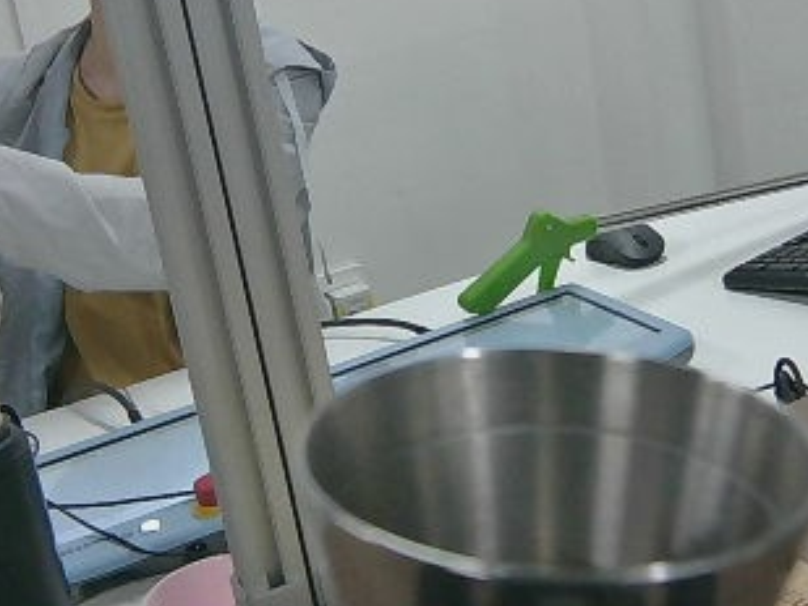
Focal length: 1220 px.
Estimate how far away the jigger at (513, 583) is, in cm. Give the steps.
Real size ≈ 5.9 cm
Edges: (336, 583), (780, 583)
Apparent size = 780 − 336 = 444 px
Depth = focal length × real size ÷ apparent size = 1220 × 5.9 ÷ 444 = 16.2 cm
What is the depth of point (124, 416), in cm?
118.1
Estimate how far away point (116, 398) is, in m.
1.225
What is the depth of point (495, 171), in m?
2.841
